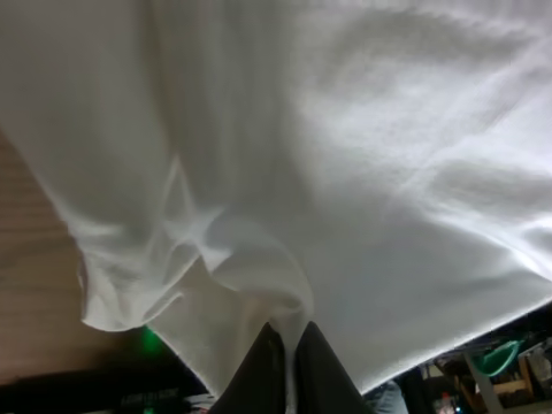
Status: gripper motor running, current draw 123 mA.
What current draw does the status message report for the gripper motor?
The reported current draw is 123 mA.
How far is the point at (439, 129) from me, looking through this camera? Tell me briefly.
That's 13.2 centimetres.
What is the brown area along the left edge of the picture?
A wood-like surface
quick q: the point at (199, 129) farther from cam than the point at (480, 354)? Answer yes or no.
no
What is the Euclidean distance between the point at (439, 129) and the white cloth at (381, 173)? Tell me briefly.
I get 2.6 centimetres.
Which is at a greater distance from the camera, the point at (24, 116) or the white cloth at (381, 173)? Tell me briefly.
The white cloth at (381, 173) is the more distant one.
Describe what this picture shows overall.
A large piece of white fabric fills most of the view, and its lower edge is bunched up at the dark gripper fingers. A brown wood-like surface shows on the left, and there is a dark area with a green glow near the bottom. Some cluttered items are visible in the lower right corner.
